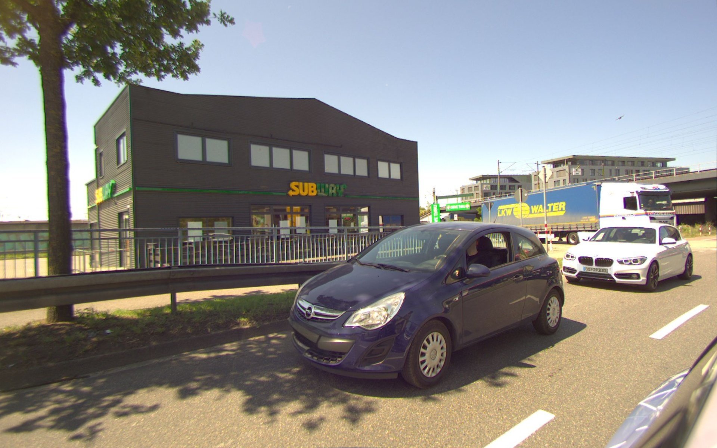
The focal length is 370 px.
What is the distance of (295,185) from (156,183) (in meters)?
6.56

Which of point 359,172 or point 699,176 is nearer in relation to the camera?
point 359,172

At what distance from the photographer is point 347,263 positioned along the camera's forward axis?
4.31 meters

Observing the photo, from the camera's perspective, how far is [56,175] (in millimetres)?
4366

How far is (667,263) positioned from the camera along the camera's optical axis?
8.24 m

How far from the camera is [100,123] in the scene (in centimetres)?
1828

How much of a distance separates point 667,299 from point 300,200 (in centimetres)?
1535

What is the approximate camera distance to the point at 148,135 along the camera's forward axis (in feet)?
48.0

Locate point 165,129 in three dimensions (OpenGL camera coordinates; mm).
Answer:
(-7636, 3520, -15054)

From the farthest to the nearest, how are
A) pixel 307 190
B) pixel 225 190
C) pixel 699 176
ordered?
pixel 699 176, pixel 307 190, pixel 225 190

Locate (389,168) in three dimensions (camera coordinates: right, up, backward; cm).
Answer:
(234, 325, -2438)

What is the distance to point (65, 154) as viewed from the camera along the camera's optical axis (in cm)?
442

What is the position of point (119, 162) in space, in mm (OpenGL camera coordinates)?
(-10141, 2395, -16075)

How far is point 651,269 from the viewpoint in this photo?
7.74 meters

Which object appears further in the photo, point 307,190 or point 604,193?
point 604,193

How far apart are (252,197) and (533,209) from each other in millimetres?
23209

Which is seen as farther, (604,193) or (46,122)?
(604,193)

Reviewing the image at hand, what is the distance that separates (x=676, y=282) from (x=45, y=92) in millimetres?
12352

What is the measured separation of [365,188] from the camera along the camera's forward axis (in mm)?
22665

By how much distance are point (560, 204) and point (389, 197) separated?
13.4 m

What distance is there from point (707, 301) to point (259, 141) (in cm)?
1643

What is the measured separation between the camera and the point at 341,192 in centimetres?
2115

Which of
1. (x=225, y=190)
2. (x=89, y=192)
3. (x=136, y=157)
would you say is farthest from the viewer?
(x=89, y=192)
